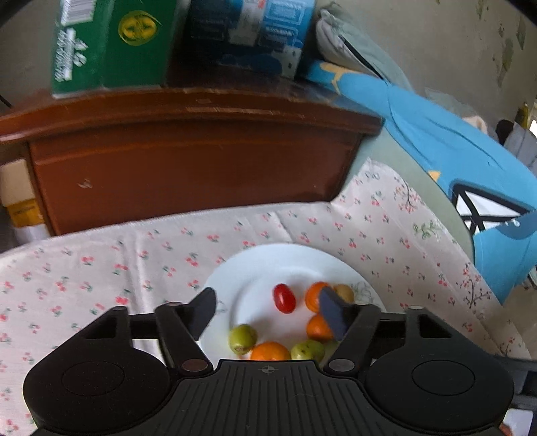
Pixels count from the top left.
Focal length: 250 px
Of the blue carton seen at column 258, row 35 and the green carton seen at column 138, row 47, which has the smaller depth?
The green carton
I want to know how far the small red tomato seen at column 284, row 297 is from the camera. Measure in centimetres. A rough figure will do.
24 cm
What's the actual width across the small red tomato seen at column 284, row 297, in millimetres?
20 mm
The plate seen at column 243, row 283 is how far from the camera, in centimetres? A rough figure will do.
25 cm
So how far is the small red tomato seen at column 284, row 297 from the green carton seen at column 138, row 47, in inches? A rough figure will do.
10 in
